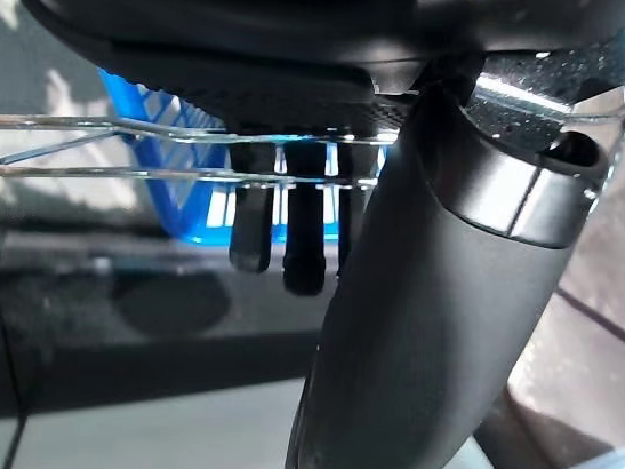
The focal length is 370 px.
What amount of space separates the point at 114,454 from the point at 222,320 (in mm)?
251

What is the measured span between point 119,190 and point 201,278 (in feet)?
0.68

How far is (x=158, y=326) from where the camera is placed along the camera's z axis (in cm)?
60.4

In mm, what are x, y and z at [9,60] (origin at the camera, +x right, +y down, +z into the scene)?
(-392, -227, 499)

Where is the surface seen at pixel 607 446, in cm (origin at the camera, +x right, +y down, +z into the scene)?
(60.1, 43.3, 71.7)

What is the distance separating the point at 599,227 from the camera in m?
0.71

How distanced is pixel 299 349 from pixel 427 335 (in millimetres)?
691

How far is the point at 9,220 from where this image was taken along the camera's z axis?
59.7cm

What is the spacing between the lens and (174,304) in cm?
59.0

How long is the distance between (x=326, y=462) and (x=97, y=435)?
0.69 metres

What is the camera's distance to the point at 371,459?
0.09m

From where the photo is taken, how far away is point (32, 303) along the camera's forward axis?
1.734ft

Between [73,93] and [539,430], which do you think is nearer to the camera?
[73,93]

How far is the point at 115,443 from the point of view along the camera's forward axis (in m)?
0.62

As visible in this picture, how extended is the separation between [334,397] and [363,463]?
18mm

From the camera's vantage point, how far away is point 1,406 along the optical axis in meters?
0.61

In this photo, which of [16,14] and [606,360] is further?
[606,360]

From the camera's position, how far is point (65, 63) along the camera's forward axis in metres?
0.52

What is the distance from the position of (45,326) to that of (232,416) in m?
0.33

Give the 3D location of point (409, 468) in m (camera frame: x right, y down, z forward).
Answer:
(0.023, 0.054, 0.086)
